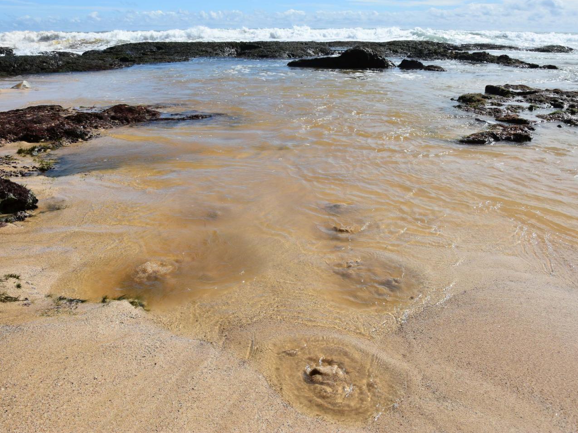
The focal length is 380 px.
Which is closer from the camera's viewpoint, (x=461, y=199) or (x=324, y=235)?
(x=324, y=235)

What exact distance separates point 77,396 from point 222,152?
589cm

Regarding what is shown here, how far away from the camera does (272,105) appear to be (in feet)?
40.0

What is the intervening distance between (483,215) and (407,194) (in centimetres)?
112

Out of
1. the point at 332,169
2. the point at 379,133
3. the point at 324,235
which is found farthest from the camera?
the point at 379,133

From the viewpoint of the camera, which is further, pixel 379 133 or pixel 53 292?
pixel 379 133

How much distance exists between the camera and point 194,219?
504 cm

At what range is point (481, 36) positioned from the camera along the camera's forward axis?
49873 millimetres

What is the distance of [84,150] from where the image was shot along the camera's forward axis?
7.89 m

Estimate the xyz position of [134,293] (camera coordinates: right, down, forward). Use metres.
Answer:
(-1.44, 0.73, 3.63)

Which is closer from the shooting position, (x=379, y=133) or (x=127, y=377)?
(x=127, y=377)

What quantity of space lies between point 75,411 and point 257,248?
2493 millimetres

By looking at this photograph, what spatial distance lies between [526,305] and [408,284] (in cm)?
105

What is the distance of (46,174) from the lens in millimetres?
6615

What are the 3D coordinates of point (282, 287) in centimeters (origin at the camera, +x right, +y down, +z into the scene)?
(-6, 69, 376)

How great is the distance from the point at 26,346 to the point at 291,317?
194 centimetres

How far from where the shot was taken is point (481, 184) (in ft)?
20.2

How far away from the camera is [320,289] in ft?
12.2

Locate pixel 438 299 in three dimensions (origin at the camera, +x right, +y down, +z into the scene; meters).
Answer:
(1.41, 0.78, 3.58)

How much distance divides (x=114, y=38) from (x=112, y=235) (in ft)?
148

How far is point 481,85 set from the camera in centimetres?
1672

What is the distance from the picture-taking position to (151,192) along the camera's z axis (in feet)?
19.2

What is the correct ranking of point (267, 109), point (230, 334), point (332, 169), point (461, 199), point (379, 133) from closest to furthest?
point (230, 334)
point (461, 199)
point (332, 169)
point (379, 133)
point (267, 109)
